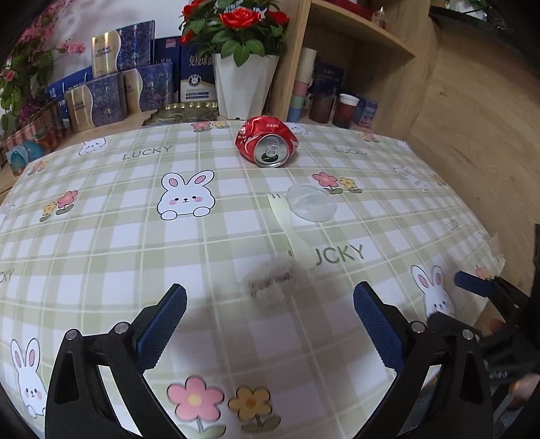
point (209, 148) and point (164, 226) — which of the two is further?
point (209, 148)

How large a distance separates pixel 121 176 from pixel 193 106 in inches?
17.48

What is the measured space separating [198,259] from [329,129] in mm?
476

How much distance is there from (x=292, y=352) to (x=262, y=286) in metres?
0.063

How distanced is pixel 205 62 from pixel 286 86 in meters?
0.328

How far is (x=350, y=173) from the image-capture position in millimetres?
341

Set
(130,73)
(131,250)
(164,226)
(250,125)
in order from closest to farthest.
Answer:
1. (131,250)
2. (164,226)
3. (250,125)
4. (130,73)

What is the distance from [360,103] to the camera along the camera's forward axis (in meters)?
0.623

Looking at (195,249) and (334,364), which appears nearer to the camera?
(334,364)

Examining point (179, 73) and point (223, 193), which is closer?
point (223, 193)

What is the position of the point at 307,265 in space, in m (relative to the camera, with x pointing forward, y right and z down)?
(0.197, 0.038, 0.040)

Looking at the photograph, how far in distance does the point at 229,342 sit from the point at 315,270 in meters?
0.104

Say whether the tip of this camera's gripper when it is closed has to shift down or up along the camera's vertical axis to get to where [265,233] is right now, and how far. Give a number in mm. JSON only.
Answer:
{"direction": "up", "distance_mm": 25}

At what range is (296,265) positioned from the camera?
0.195 m

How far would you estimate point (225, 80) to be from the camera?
0.408 metres

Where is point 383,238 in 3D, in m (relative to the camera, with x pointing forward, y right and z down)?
(0.240, 0.149, 0.018)

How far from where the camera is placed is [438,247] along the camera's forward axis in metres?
0.248

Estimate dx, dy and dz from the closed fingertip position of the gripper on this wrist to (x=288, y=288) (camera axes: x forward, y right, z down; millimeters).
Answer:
(47, 18, 21)

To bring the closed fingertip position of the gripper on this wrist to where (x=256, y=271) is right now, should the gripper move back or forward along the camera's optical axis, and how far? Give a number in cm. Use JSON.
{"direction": "forward", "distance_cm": 5.4}

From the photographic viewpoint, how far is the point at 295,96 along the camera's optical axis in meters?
0.493

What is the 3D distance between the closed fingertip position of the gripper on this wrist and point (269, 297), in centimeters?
4.7

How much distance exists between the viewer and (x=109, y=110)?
0.430 metres

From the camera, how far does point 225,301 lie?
0.160 m

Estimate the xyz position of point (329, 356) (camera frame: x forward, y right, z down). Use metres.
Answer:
(0.138, 0.049, 0.106)

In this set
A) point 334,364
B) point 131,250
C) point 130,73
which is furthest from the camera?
point 130,73

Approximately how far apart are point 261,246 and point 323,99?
0.563 meters

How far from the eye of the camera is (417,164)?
484 millimetres
